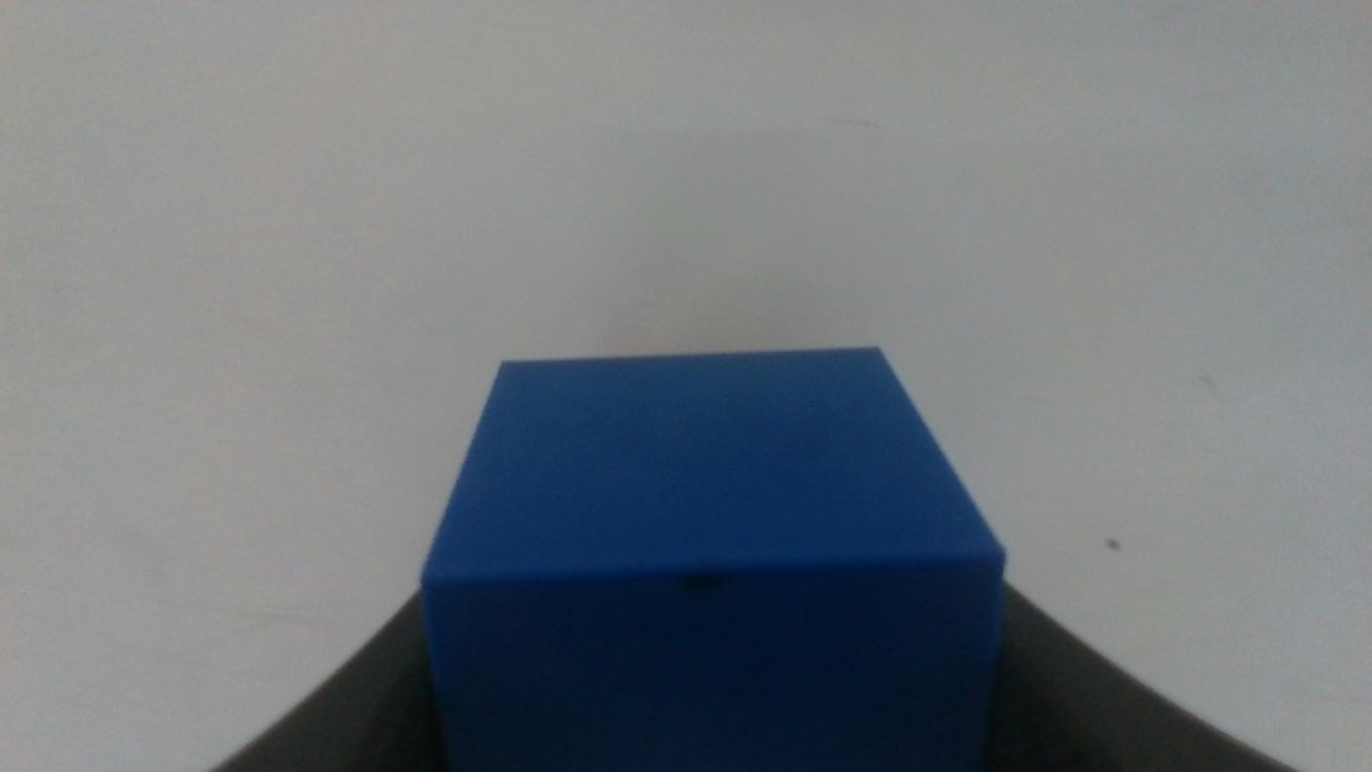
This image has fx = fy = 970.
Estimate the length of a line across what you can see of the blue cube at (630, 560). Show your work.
Real size ≈ 7.1 cm
Edges: (427, 560), (1002, 560)
Size in the image = 1002 − 427 = 575 px
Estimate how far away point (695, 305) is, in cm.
28.4
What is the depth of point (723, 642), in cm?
13.3
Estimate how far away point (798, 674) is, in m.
0.131
